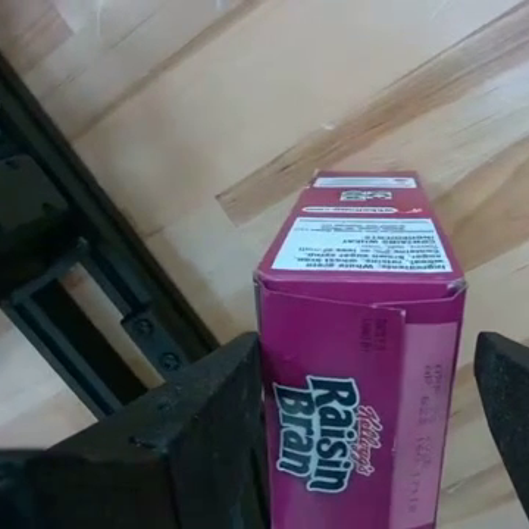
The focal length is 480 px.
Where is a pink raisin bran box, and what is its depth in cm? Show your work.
Pixel: (360, 315)
Opposite edges: (263, 349), (457, 349)
Span in pixels = 457 - 263 = 194 px
Real span ≈ 3.9 cm
Distance from the camera = focal length · real span / span in pixels = 480 · 3.9 / 194 = 9.6 cm
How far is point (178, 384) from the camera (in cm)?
7.8
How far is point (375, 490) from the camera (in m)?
0.10
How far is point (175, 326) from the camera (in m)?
0.21
